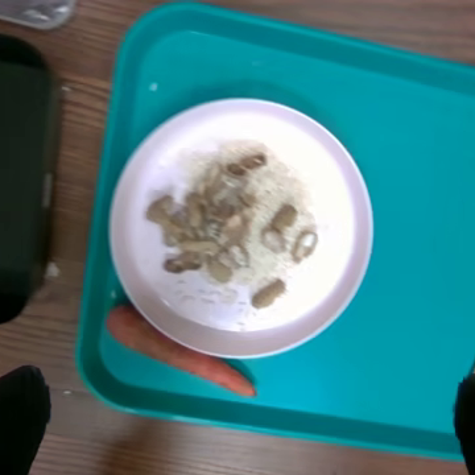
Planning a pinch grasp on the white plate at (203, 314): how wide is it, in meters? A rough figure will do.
Roughly 0.19 m
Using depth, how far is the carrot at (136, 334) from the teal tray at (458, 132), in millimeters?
Roughly 281 mm
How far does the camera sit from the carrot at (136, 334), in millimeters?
Roughly 303 mm
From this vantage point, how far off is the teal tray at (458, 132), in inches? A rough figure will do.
Roughly 13 in
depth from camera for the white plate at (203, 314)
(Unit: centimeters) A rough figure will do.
Roughly 33 cm
